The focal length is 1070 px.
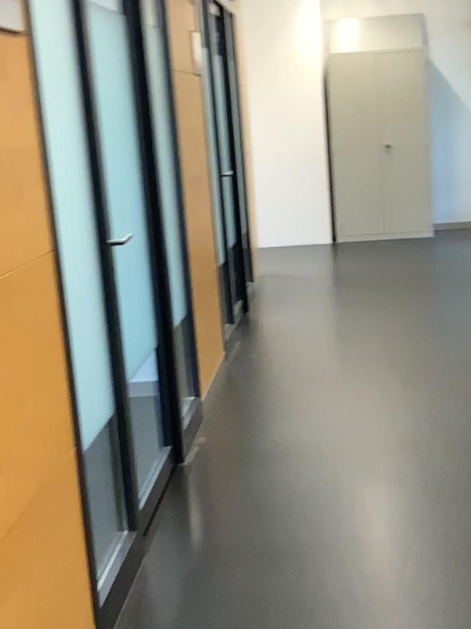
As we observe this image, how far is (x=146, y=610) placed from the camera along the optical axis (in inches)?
120

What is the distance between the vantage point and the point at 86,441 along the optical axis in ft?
9.25

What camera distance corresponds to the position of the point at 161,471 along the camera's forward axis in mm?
4110

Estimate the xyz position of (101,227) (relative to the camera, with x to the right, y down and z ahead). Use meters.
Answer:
(-0.42, -0.28, 3.43)

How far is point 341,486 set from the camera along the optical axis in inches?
154

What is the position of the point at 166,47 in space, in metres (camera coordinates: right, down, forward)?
(-0.29, -1.12, 4.53)

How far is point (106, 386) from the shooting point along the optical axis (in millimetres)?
3198

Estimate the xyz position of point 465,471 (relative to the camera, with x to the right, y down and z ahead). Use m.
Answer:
(0.87, 0.59, 3.97)

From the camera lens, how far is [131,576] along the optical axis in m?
3.26

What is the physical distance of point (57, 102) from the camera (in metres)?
2.82

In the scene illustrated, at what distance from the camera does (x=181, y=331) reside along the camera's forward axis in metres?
4.47

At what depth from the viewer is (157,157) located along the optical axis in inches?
167
